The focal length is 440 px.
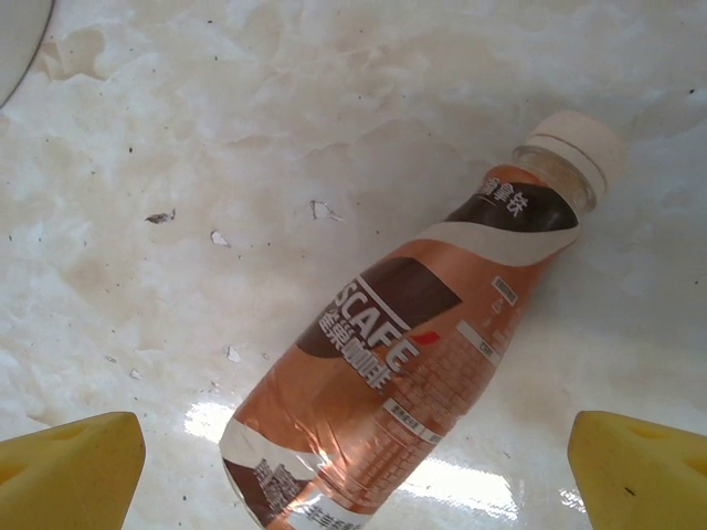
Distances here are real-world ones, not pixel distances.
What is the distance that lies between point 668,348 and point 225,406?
0.602 ft

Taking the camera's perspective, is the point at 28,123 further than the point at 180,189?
Yes

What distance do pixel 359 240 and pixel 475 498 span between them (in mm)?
115

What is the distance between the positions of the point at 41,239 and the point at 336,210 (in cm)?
16.3

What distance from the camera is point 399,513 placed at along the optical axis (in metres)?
0.181

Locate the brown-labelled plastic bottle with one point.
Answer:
[408,352]

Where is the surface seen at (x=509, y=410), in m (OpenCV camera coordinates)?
(0.062, 0.056, 0.171)

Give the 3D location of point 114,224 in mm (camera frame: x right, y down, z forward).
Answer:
(-120, -23, 217)

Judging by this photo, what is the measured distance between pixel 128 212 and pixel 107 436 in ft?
0.524

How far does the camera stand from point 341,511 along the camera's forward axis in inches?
4.37

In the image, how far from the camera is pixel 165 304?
20.9 centimetres

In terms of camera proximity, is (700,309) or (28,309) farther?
(28,309)

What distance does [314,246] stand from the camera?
0.191 meters

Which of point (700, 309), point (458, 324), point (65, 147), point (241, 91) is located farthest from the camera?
point (65, 147)

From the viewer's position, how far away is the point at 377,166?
0.185 m

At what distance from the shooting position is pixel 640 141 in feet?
0.526

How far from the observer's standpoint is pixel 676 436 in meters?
0.077

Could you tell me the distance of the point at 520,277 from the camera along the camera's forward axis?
127mm
